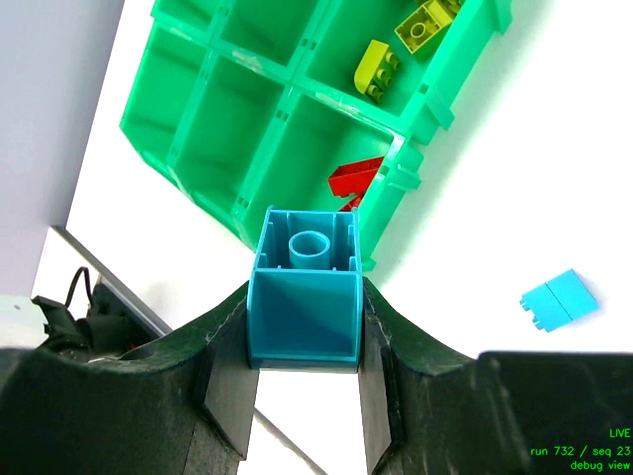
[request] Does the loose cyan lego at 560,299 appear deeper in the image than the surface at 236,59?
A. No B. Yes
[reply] A
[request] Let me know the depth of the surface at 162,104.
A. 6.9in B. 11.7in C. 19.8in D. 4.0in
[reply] C
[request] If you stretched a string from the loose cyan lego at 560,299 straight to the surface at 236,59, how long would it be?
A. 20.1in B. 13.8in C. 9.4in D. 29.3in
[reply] B
